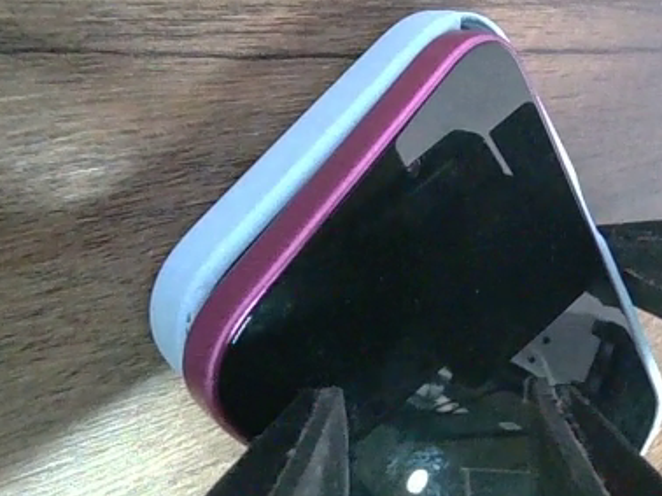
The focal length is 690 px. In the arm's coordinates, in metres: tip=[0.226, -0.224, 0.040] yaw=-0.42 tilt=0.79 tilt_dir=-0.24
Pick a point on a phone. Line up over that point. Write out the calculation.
Phone: at (429, 276)
Going straight down, the gripper lands at: (373, 386)
Gap right in the image: about 0.012 m
Gap up in the image: about 0.014 m
Image right, in the arm's axes = (cos(yaw), sin(yaw)) = (cos(-0.42), sin(-0.42)) = (0.913, -0.408)
Image up, in the arm's axes = (-sin(yaw), cos(yaw)) = (0.408, 0.913)
Move = gap right * image right + gap up * image up = 0.012 * (0.913, -0.408) + 0.014 * (0.408, 0.913) = (0.017, 0.008) m
Goal = tip + move = (0.226, -0.224) + (0.017, 0.008) = (0.243, -0.216) m
Distance to move = sqrt(0.017^2 + 0.008^2) = 0.019 m
Lined up to begin with (within 0.02 m)? 0.019 < 0.02, so yes
